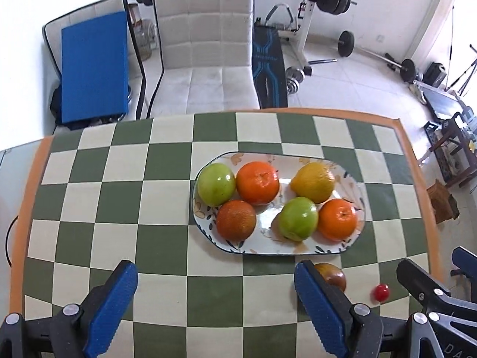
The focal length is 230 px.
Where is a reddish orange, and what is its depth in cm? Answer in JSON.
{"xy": [257, 182], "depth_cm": 30.6}
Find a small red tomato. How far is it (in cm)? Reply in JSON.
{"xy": [381, 290], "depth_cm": 27.6}
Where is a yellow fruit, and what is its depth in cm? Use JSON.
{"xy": [313, 182], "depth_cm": 30.2}
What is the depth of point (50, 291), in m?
0.30
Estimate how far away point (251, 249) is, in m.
0.30
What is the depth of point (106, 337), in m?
0.07
